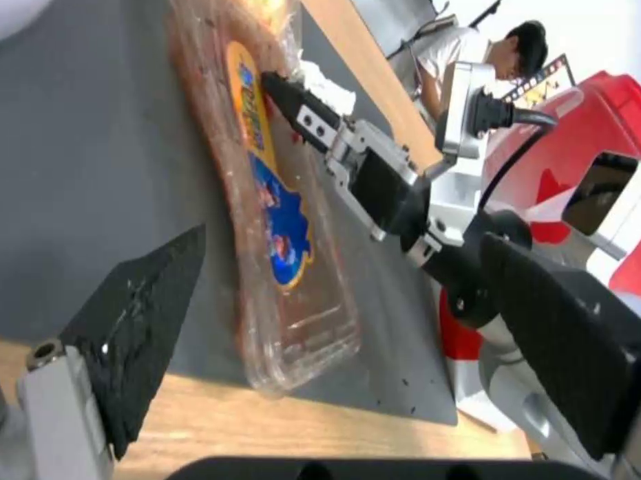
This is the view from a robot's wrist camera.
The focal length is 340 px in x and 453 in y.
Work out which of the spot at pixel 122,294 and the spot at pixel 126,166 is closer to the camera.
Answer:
The spot at pixel 122,294, by the look of it.
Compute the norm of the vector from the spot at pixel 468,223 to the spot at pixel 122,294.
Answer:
The distance is about 18.7 cm.
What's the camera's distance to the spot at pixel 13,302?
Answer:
It's about 11.6 cm away.
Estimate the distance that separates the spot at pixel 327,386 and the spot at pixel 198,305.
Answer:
That's roughly 10.6 cm.
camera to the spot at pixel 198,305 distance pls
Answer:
17.5 cm.
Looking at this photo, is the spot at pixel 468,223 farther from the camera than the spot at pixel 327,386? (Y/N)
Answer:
N.
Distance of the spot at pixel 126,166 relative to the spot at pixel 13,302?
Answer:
About 6.8 cm, straight-line.
